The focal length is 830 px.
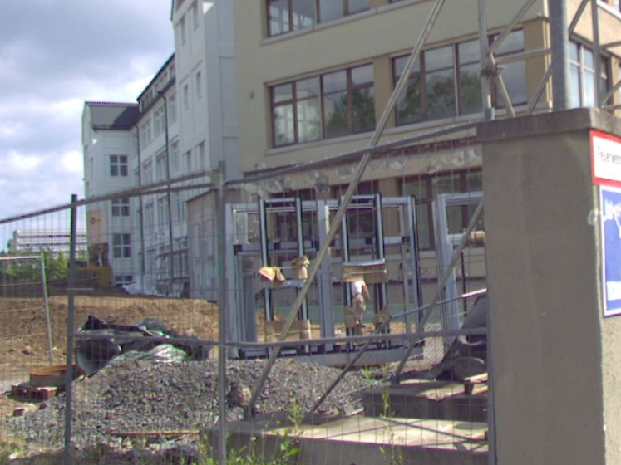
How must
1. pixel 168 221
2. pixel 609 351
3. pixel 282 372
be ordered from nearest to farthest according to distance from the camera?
1. pixel 609 351
2. pixel 282 372
3. pixel 168 221

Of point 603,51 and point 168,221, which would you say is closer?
point 603,51

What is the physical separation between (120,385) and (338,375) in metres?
2.67

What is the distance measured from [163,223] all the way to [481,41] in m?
71.3

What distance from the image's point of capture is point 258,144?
1280 inches

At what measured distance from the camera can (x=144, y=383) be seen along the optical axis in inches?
384

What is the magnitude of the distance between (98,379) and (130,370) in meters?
0.38

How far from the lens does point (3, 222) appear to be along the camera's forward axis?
21.4 ft

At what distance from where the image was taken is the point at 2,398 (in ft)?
42.9

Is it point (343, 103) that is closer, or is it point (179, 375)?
point (179, 375)

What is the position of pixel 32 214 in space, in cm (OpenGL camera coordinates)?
(-195, 12, -616)

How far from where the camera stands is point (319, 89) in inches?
1213

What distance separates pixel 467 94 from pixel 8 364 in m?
21.1

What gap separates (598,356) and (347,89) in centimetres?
2615

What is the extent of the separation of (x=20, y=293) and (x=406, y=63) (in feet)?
77.9

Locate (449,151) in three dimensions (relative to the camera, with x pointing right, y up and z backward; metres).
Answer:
(4.63, 2.60, -27.10)

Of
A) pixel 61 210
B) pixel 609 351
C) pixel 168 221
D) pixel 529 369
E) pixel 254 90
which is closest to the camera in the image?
pixel 61 210

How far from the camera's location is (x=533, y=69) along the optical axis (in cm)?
2505

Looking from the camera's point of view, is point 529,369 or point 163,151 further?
point 163,151

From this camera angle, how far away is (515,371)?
24.5ft

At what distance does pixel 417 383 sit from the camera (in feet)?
36.7

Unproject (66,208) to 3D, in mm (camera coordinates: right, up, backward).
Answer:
(-1660, 161, -5922)

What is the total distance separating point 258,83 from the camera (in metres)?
32.5
